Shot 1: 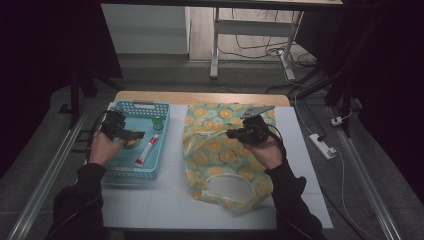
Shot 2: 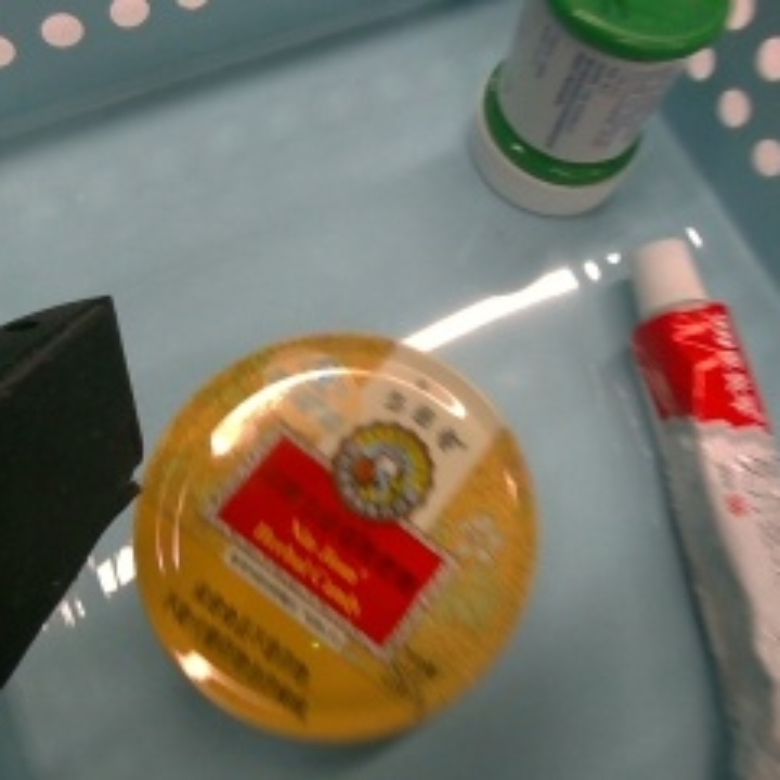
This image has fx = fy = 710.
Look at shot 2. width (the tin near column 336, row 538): 3 inches
